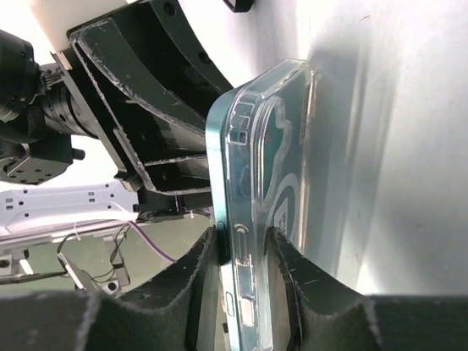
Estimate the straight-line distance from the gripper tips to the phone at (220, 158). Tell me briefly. The separation between the fingertips and the phone at (220, 158) measures 1.5 in.
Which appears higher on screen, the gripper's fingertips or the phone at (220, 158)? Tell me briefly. In the image, the phone at (220, 158) appears higher than the gripper's fingertips.
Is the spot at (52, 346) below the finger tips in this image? Yes.
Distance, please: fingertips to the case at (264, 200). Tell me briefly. The gap from the gripper tips to the case at (264, 200) is around 0.9 in.
